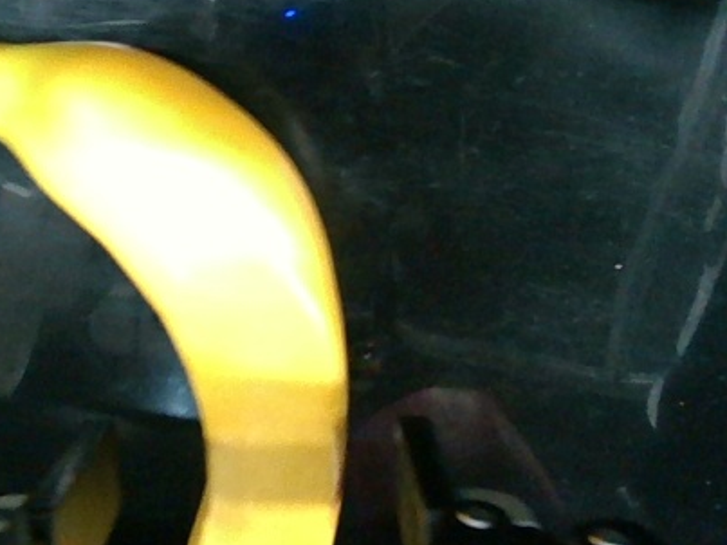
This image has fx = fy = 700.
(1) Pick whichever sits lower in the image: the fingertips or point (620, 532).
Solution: point (620, 532)
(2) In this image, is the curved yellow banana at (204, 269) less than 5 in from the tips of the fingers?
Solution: yep
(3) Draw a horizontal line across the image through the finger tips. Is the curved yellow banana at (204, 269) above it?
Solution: yep
